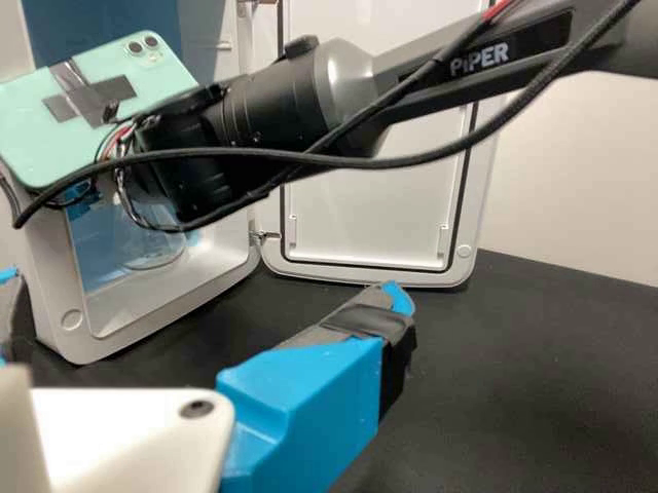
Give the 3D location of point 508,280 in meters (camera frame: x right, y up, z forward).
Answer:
(0.236, -0.043, 0.602)

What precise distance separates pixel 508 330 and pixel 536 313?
5.8 cm

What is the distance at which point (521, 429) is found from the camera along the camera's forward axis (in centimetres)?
37.1

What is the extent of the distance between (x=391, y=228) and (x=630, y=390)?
278 millimetres

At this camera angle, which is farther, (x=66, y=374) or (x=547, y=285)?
(x=547, y=285)

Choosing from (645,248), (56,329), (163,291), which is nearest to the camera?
(56,329)

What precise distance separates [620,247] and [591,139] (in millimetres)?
147

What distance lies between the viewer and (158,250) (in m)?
0.574

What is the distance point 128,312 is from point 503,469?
1.181 ft

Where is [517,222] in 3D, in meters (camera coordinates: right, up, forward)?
(0.275, 0.037, 0.667)

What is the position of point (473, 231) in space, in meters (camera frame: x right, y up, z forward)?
(0.169, 0.019, 0.532)

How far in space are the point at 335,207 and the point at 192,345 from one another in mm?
222

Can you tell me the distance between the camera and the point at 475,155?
1.635ft

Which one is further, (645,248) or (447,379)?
(645,248)

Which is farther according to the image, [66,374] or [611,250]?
[611,250]

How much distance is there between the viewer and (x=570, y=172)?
0.621m

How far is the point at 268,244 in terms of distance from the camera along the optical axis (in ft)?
1.866

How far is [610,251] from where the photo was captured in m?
0.622

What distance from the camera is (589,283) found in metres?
0.601

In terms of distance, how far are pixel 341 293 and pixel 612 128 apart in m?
0.398

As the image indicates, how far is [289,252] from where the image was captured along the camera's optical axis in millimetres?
572

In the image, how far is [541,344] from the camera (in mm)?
476

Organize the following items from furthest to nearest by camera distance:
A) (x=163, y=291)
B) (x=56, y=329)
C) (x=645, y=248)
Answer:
(x=645, y=248), (x=163, y=291), (x=56, y=329)
